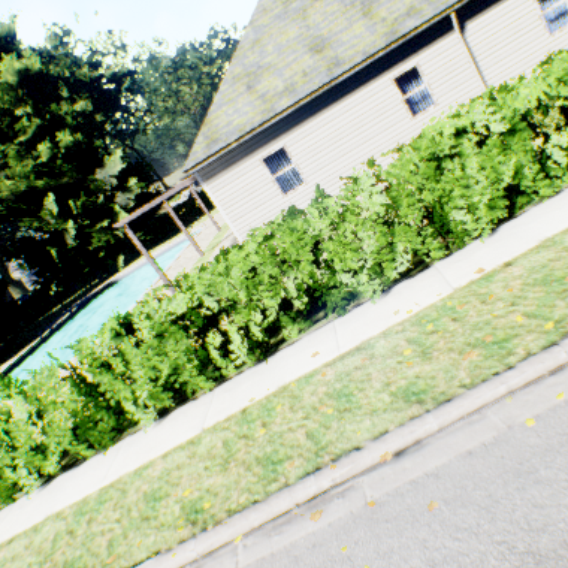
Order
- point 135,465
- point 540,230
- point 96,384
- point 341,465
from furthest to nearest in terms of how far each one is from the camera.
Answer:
point 96,384 > point 135,465 > point 540,230 > point 341,465

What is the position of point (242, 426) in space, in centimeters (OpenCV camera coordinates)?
(-50, 181, 642)

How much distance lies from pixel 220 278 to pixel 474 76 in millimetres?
12055

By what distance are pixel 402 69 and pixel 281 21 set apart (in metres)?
5.40

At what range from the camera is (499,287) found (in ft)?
18.2

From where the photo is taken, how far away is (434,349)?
5.31 m

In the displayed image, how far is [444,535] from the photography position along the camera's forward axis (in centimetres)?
352

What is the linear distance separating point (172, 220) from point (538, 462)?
49.0 m

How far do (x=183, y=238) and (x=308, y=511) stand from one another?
3340 cm

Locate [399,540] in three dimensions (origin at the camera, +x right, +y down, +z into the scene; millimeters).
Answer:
(899, 1932, 3727)

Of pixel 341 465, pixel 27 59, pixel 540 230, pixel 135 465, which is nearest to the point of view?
pixel 341 465

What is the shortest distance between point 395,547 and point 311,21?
17.0m

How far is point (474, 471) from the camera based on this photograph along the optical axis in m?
3.81

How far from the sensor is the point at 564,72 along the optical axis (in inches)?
244

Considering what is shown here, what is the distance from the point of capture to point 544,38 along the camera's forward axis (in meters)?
14.0

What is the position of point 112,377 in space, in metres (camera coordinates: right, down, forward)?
(-2.61, 1.41, 7.85)

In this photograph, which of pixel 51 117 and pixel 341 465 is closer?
pixel 341 465

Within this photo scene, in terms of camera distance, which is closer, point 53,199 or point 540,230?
point 540,230

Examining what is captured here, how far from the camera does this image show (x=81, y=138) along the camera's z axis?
38.8m

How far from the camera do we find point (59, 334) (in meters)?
31.5

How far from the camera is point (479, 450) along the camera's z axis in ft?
13.0

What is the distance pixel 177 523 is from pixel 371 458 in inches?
92.7

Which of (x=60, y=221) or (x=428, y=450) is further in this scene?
(x=60, y=221)
